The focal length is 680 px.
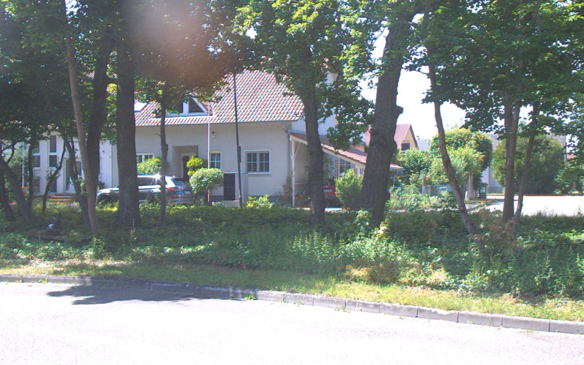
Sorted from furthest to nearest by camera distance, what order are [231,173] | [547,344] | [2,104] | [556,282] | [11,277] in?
1. [231,173]
2. [2,104]
3. [11,277]
4. [556,282]
5. [547,344]

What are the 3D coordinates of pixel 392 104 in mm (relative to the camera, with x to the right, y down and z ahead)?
(2285, -1681, 15419)

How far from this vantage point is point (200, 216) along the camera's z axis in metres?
20.7

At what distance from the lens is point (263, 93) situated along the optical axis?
1470 inches

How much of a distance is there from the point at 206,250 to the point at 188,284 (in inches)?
115

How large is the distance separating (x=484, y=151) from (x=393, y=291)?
3853 cm

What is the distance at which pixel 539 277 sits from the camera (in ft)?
27.5

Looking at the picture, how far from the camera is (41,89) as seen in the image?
1706 cm

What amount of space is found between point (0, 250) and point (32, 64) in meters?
4.98

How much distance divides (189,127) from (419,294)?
97.1 ft

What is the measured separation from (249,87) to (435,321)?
31.3 m

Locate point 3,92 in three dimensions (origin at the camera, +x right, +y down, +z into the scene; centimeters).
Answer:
(-771, -230, 1836)

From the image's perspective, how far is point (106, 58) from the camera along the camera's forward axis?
1878 cm

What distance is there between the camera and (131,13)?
12.5 meters

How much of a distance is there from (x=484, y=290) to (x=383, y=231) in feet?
12.7

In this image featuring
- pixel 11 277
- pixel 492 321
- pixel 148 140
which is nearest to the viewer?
pixel 492 321

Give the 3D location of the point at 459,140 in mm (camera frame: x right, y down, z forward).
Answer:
(11222, -2706, 45360)

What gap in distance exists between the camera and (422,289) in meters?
9.09

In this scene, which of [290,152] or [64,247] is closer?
[64,247]

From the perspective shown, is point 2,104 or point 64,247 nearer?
point 64,247

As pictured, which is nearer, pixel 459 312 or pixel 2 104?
pixel 459 312

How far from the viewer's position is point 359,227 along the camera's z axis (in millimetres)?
14058

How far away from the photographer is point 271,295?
9.48 m
